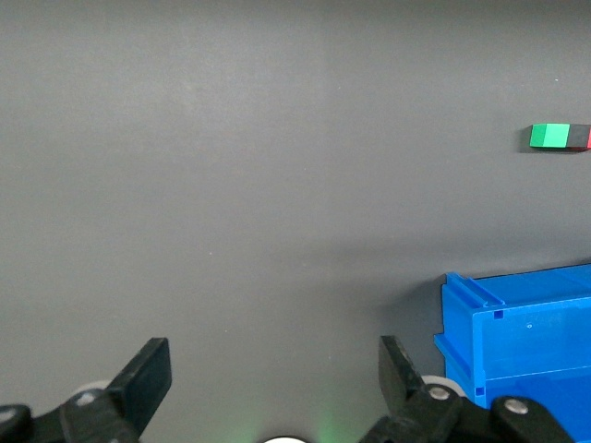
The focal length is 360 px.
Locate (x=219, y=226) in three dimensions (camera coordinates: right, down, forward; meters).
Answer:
(-0.131, 0.002, 0.595)

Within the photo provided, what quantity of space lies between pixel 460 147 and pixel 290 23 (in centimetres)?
32.8

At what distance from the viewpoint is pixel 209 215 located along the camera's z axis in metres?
0.59

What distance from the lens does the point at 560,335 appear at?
0.64 metres

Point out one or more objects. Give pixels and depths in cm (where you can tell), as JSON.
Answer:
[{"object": "green cube", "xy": [549, 136], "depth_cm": 54.3}, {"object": "black cube", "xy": [578, 138]}]

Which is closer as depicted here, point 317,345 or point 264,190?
point 264,190

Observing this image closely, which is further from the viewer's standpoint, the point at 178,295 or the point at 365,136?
the point at 178,295

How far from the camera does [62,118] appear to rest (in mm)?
554

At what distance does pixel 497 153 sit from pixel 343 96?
0.27m

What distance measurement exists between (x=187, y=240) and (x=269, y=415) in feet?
1.20

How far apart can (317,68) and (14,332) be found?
27.09 inches

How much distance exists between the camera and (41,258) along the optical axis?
1.971 feet

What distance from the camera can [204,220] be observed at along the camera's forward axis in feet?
1.94

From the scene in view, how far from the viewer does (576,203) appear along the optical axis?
0.60m

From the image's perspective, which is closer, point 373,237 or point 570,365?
point 373,237

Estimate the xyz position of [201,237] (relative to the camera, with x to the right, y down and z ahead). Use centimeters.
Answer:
(-16.2, 2.0, 59.9)

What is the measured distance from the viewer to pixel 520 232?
1.989 ft

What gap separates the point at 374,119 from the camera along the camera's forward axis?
0.56 meters
